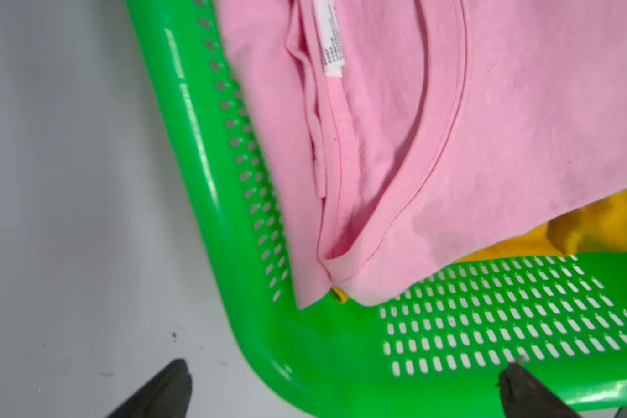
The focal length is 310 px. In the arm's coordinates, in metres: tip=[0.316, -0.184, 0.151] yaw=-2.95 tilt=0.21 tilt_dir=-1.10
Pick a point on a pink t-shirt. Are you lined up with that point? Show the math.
Pink t-shirt: pixel (507, 123)
Where the gripper would land: (357, 260)
Offset right in the picture ≈ 0.078 m
Offset up in the picture ≈ 0.068 m
Picture right, in the arm's axes = (cos(yaw), sin(yaw)) = (cos(-2.95), sin(-2.95)) = (-0.982, -0.190)
Picture up, in the arm's axes = (-sin(yaw), cos(yaw)) = (0.190, -0.982)
Move = offset right × picture right + offset up × picture up = 0.078 × (-0.982, -0.190) + 0.068 × (0.190, -0.982) = (-0.064, -0.082) m
Goal = tip + move = (0.316, -0.184) + (-0.064, -0.082) = (0.252, -0.266) m
Distance to move = √((-0.064)² + (-0.082)²) = 0.104 m
Lined up (within 0.02 m)? 0.104 ≥ 0.02, so no
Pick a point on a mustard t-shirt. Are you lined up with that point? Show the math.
Mustard t-shirt: pixel (594, 226)
Where the gripper would land: (357, 260)
Offset right in the picture ≈ 0.143 m
Offset up in the picture ≈ 0.010 m
Picture right, in the arm's axes = (cos(yaw), sin(yaw)) = (cos(-2.95), sin(-2.95)) = (-0.982, -0.190)
Picture up, in the arm's axes = (-sin(yaw), cos(yaw)) = (0.190, -0.982)
Move = offset right × picture right + offset up × picture up = 0.143 × (-0.982, -0.190) + 0.010 × (0.190, -0.982) = (-0.139, -0.037) m
Goal = tip + move = (0.316, -0.184) + (-0.139, -0.037) = (0.177, -0.221) m
Distance to move = √((-0.139)² + (-0.037)²) = 0.144 m
Lined up (within 0.02 m)? 0.144 ≥ 0.02, so no
